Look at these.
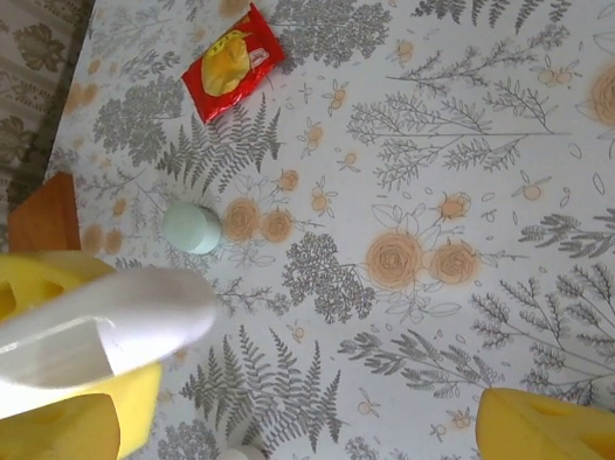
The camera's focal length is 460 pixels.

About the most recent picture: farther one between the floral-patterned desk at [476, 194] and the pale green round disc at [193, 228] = pale green round disc
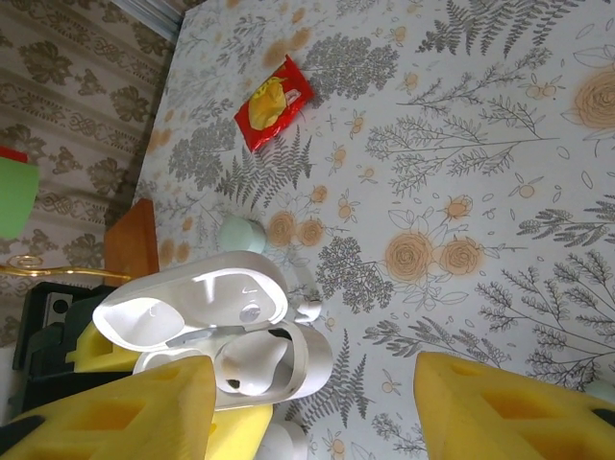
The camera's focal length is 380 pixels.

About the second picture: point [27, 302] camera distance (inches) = 6.1
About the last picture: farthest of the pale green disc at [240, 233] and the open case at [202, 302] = pale green disc
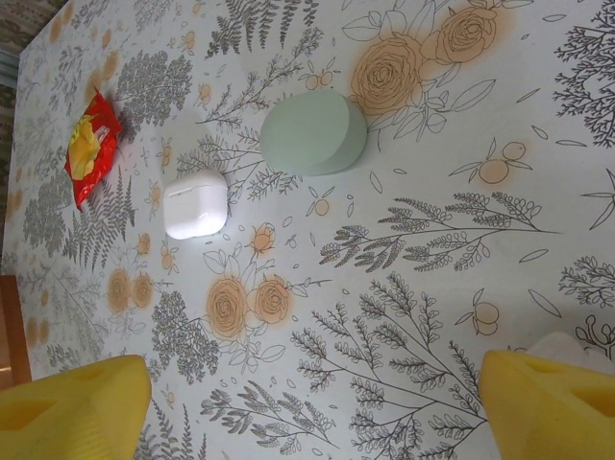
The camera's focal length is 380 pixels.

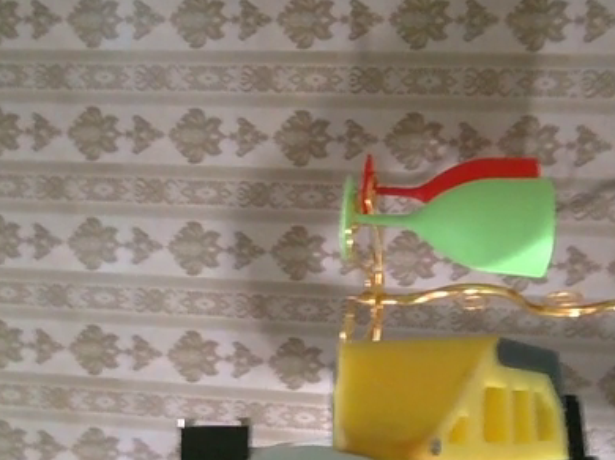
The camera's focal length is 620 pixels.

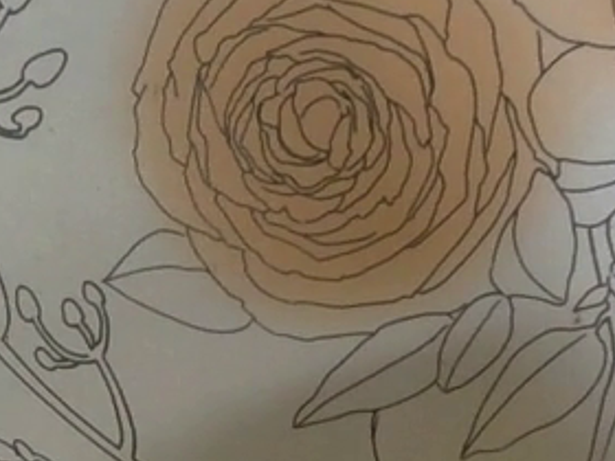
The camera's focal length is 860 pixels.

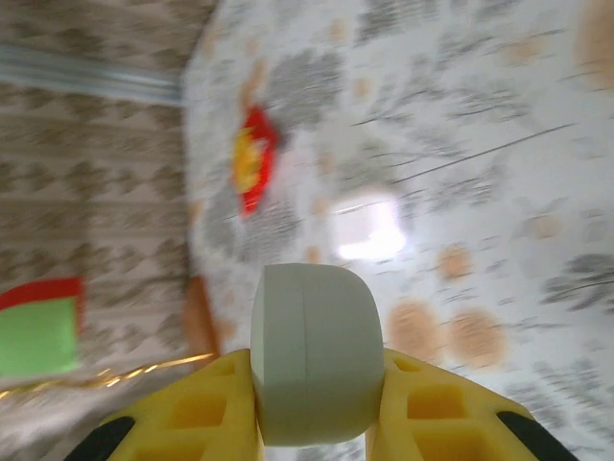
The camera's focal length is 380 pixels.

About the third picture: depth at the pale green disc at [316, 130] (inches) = 7.5
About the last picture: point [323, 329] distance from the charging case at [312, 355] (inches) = 0.2
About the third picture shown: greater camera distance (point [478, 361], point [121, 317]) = point [121, 317]
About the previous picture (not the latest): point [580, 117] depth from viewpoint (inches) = 3.1
